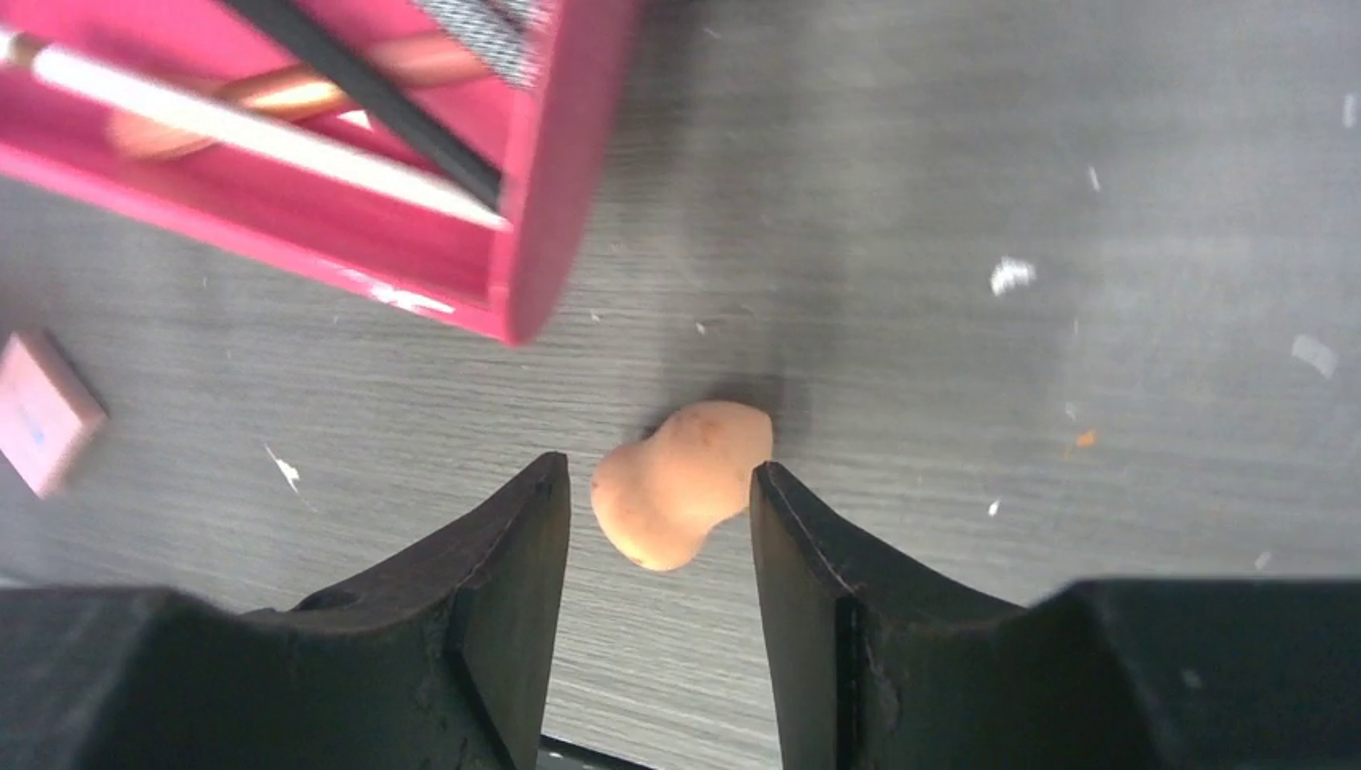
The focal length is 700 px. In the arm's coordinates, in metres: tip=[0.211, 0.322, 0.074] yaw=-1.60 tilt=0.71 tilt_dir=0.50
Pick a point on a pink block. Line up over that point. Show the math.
Pink block: at (48, 409)
Going straight down, the gripper lands at: (724, 419)
Offset right in the image ≈ -0.336 m
Offset up in the image ≈ -0.039 m
Image right, in the arm's axes = (cos(yaw), sin(yaw)) = (cos(-1.60), sin(-1.60)) = (-0.029, -1.000)
Image up, in the arm's axes = (-sin(yaw), cos(yaw)) = (1.000, -0.029)
Move = offset right × image right + offset up × image up = -0.336 × (-0.029, -1.000) + (-0.039) × (1.000, -0.029) = (-0.029, 0.337) m
Target = tip + move = (0.211, 0.322) + (-0.029, 0.337) = (0.182, 0.659) m
Distance to move = √((-0.029)² + 0.337²) = 0.338 m
Already lined up (within 0.02 m)? 0.338 ≥ 0.02, so no
